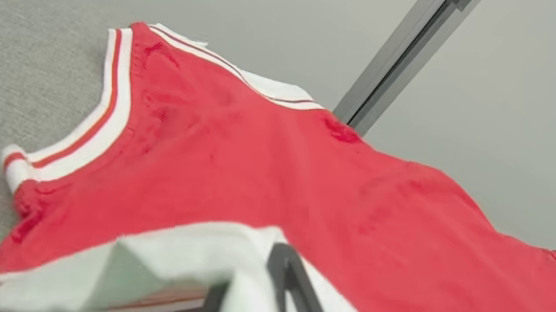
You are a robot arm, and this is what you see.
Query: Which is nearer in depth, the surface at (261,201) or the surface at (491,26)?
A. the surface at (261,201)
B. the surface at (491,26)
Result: A
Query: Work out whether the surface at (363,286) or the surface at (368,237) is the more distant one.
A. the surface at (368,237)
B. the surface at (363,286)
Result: A
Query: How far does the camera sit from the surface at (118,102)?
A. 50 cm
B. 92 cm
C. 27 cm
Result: C
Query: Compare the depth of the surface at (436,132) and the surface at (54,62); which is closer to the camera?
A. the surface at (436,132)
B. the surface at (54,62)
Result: B
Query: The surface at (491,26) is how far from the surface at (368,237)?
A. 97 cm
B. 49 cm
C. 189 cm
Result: B
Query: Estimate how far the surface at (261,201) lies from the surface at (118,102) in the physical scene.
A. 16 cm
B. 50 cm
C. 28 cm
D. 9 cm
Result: D
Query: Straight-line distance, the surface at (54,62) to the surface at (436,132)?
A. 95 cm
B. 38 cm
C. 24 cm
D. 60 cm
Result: D
